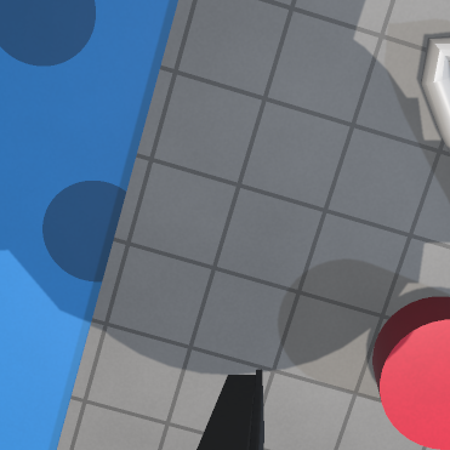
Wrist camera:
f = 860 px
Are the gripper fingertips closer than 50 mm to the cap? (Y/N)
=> N.
